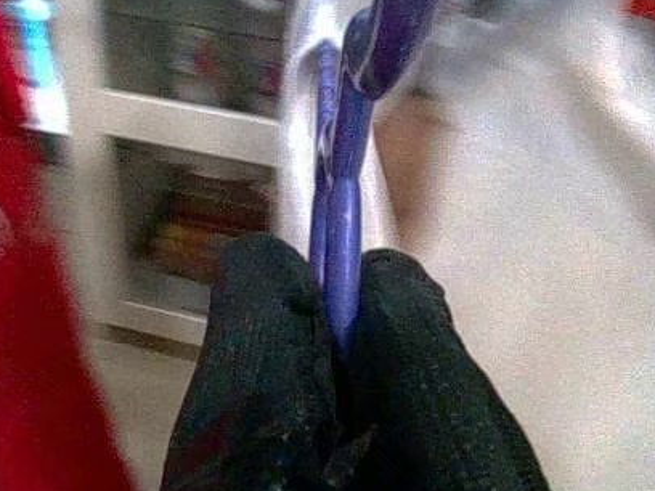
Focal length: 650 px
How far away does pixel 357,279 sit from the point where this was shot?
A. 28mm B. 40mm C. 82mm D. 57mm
C
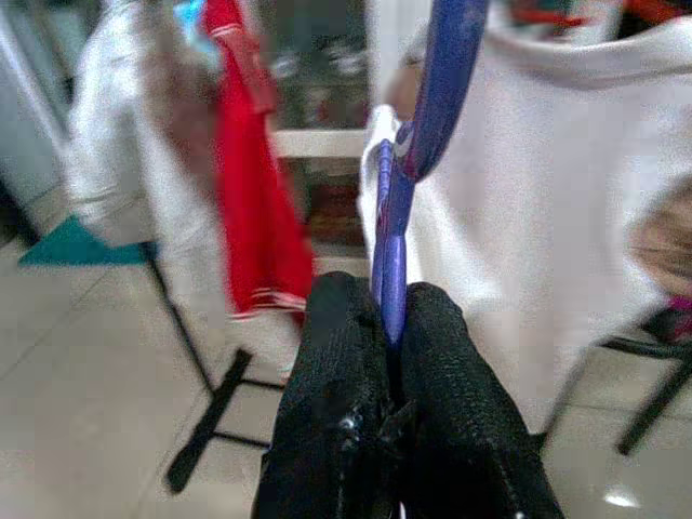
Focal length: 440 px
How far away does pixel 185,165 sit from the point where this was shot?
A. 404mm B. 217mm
A
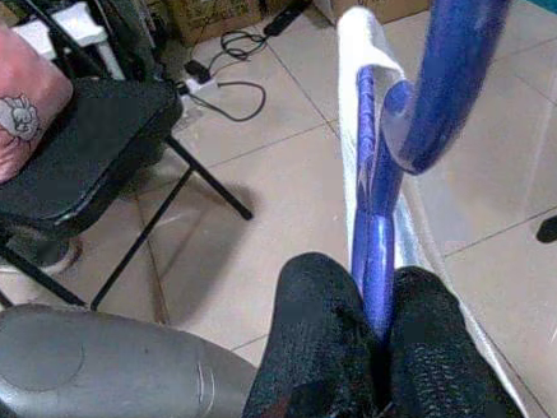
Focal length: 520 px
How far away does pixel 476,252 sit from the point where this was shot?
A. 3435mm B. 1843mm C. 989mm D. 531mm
C
